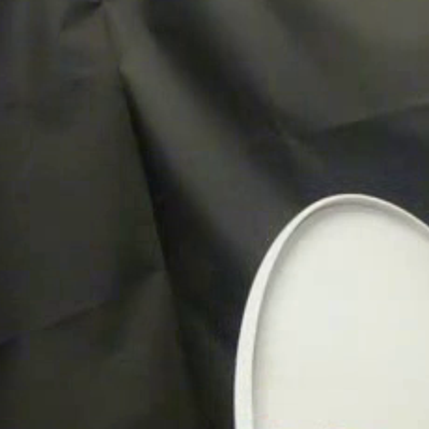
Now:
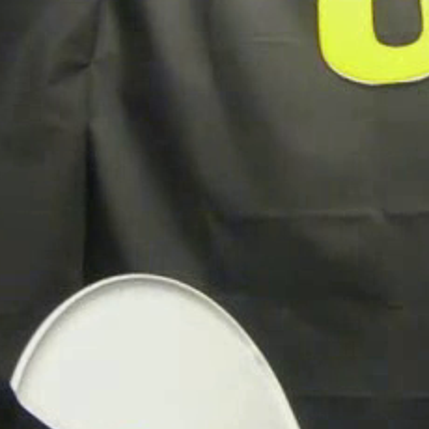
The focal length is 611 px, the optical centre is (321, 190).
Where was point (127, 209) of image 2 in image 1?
[191, 153]
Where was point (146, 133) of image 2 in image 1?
[189, 64]
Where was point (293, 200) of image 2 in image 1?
[388, 100]
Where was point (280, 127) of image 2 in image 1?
[349, 21]
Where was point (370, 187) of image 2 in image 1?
out of view
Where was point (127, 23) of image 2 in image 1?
out of view
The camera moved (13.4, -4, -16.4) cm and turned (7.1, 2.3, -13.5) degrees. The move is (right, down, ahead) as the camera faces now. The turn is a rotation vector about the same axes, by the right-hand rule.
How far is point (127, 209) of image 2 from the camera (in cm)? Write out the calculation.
In image 1: (191, 153)
Lens distortion: too large to triangulate
Depth by eye ≈ 114.4 cm
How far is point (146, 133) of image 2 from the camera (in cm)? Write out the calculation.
In image 1: (189, 64)
Lens distortion: too large to triangulate
Depth by eye ≈ 117.1 cm
